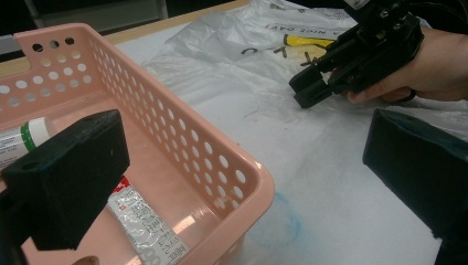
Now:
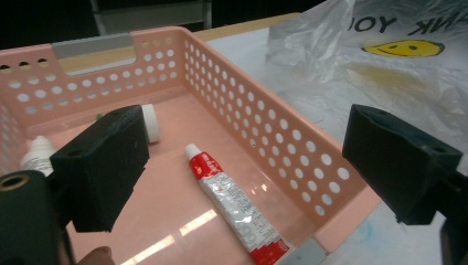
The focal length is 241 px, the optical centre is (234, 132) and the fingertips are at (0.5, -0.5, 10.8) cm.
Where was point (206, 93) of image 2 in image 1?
[121, 96]
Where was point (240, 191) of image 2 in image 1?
[146, 207]
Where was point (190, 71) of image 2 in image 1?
[103, 73]
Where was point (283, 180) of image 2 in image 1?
[199, 186]
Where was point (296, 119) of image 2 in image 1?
[190, 119]
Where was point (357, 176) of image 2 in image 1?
[251, 178]
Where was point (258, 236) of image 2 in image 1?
[163, 259]
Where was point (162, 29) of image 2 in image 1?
[57, 27]
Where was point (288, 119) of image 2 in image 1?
[184, 119]
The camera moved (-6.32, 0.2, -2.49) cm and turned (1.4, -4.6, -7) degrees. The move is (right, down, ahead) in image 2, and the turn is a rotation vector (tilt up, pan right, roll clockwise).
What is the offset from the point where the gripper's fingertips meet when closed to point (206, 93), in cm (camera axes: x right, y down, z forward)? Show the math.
Same point in image 1: (121, 96)
Lens distortion: small
With the camera's turn undone = (121, 96) rotated by (-1.4, 4.6, 7) degrees = (149, 91)
Disparity in x = 149 − 206 = -57 px
Pixels from centre = 149 − 234 = -85 px
Depth = (focal length × move right − pixels from centre × move ahead) ÷ disparity = (241 × (-6.32) − (-85) × (-2.49)) ÷ (-57) = (-1523.12 − 211.65) ÷ (-57) = -1734.77 ÷ (-57) = 30.4 cm
Right of the camera = (x − centre x) × depth ÷ focal length = (206 − 234) × 30.4 ÷ 241 = -3.5 cm
Down from the camera = (y − centre y) × depth ÷ focal length = (93 − 132) × 30.4 ÷ 241 = -4.9 cm
Offset = (right, down, depth) − fingertips = (-3.5, -4.9, 30.4) − (0.5, -0.5, 10.8) = (-4.0, -4.4, 19.6) cm
Would the fingertips close on that exact spot? no
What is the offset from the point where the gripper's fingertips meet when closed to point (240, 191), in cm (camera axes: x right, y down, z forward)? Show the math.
Same point in image 1: (146, 207)
Lens distortion: small
With the camera's turn undone = (146, 207) rotated by (-1.4, 4.6, 7) degrees = (158, 201)
Disparity in x = 158 − 240 = -82 px
Pixels from centre = 158 − 234 = -76 px
Depth = (focal length × move right − pixels from centre × move ahead) ÷ disparity = (241 × (-6.32) − (-76) × (-2.49)) ÷ (-82) = (-1523.12 − 189.24) ÷ (-82) = -1712.36 ÷ (-82) = 20.9 cm
Right of the camera = (x − centre x) × depth ÷ focal length = (240 − 234) × 20.9 ÷ 241 = 0.5 cm
Down from the camera = (y − centre y) × depth ÷ focal length = (191 − 132) × 20.9 ÷ 241 = 5.1 cm
Offset = (right, down, depth) − fingertips = (0.5, 5.1, 20.9) − (0.5, -0.5, 10.8) = (0.0, 5.6, 10.1) cm
Would the fingertips close on that exact spot? no
